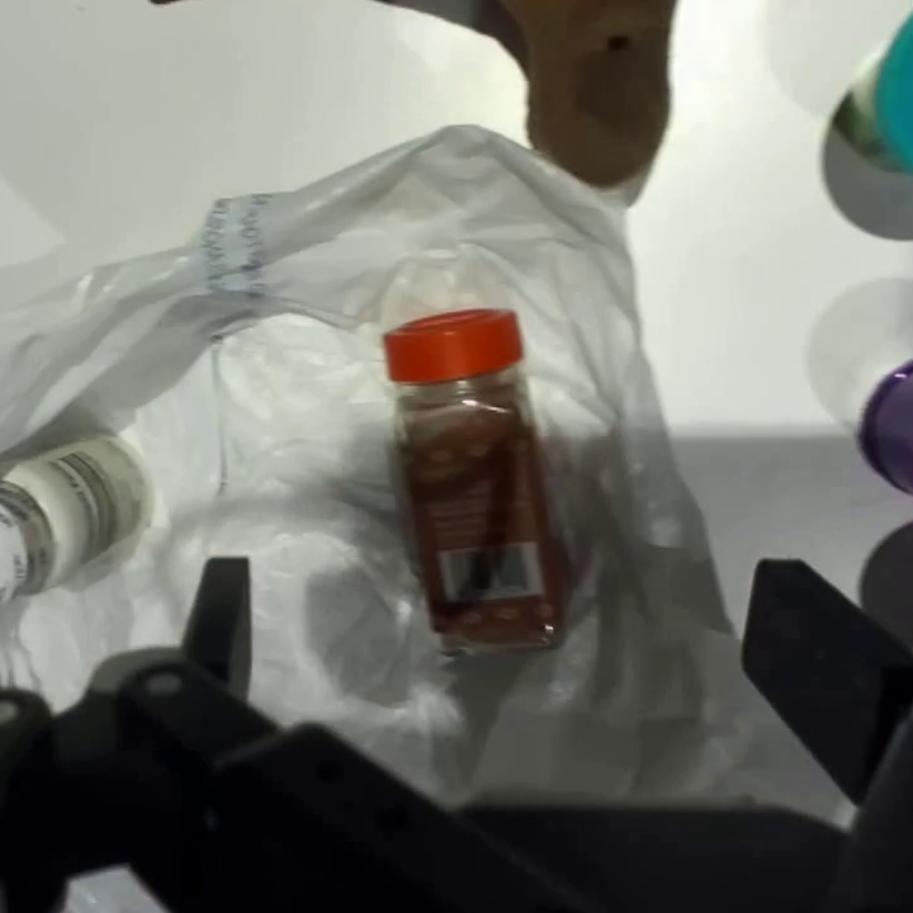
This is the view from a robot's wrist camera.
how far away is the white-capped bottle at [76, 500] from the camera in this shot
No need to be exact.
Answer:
about 31 centimetres
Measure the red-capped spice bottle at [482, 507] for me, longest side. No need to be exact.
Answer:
about 11 centimetres
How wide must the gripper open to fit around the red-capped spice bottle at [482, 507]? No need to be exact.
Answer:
about 4 centimetres
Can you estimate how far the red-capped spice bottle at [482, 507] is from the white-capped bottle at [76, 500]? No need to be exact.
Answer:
about 13 centimetres
